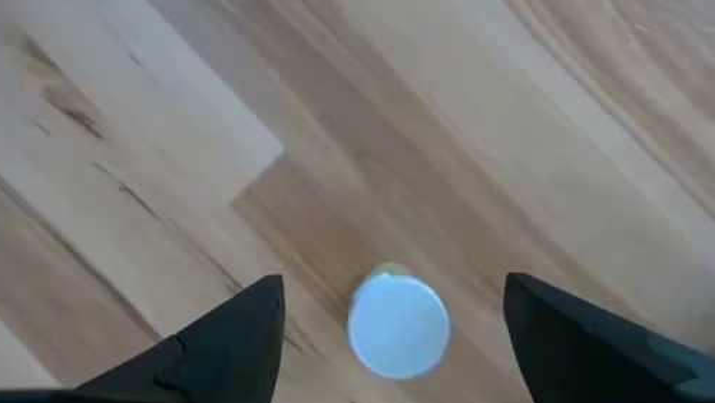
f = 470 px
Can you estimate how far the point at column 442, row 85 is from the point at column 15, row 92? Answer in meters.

0.171m.

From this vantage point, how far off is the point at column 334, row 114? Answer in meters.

0.182m.

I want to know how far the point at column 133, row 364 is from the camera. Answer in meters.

0.064m.

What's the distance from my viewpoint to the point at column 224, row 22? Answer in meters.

0.184m.

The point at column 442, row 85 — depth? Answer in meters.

0.181m.

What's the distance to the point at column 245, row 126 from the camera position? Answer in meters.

0.183m.

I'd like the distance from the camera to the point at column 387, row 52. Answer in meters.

0.182m.

